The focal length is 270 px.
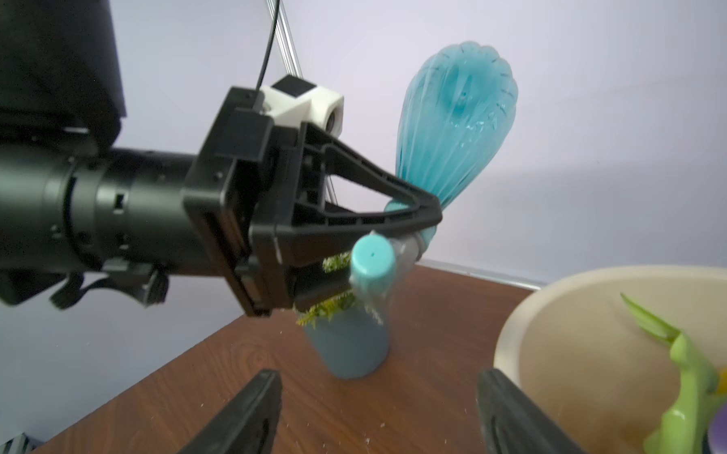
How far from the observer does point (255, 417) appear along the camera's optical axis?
78 mm

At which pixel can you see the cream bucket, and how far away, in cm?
(555, 304), 20.0 cm

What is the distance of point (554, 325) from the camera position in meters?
0.197

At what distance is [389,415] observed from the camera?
349 millimetres

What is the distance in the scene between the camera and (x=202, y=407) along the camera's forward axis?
437 millimetres

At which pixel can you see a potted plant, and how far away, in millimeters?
(348, 345), 373 millimeters

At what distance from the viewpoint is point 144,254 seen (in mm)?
127

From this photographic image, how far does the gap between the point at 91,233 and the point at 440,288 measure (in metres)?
0.543

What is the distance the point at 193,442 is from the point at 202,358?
602 mm

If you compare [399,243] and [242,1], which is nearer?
[399,243]

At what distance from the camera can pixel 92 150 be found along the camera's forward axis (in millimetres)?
126

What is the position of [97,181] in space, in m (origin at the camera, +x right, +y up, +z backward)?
(-0.118, 0.019, -0.122)

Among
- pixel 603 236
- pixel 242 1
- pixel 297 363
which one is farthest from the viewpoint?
pixel 242 1

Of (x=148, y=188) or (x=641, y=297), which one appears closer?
(x=148, y=188)

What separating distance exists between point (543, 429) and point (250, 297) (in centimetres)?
12.9

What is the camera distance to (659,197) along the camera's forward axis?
34.8cm

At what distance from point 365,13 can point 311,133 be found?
51.4cm

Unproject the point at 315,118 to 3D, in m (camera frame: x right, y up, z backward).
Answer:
(-0.034, 0.072, -0.195)

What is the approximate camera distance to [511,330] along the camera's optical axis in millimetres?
184
